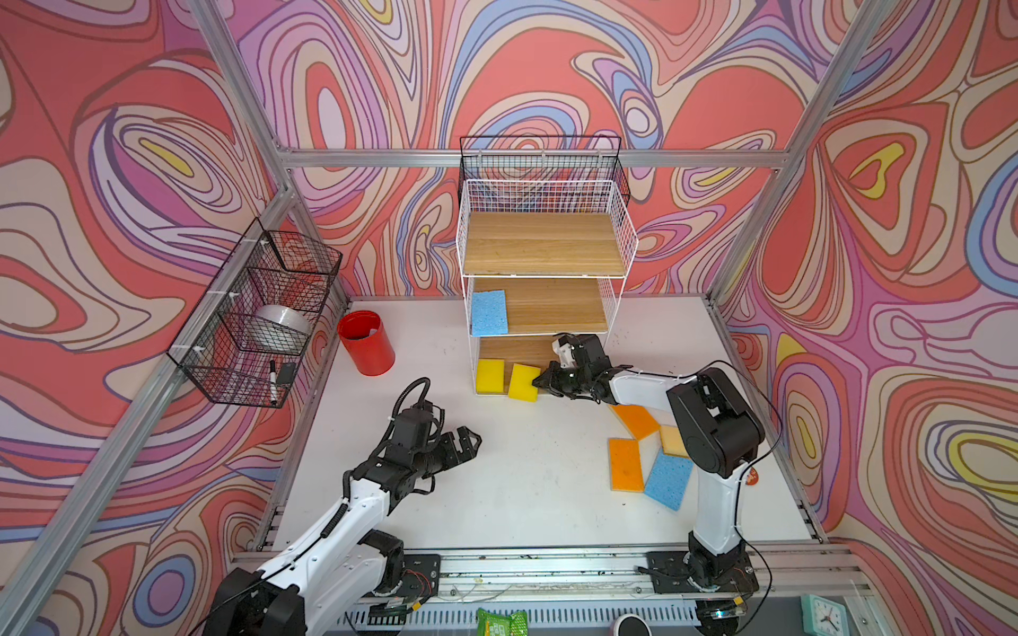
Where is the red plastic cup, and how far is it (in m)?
(365, 339), 0.940 m
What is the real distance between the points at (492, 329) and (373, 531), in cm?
43.1
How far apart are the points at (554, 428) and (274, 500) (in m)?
0.659
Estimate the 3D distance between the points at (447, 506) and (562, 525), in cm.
24.8
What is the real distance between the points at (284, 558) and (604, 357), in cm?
62.4
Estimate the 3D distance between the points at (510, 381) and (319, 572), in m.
0.587
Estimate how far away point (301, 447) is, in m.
0.926
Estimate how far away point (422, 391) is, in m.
0.746
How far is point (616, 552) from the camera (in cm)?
78.2
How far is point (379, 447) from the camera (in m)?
0.670
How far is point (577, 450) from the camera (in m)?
0.915
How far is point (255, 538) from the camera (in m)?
0.829
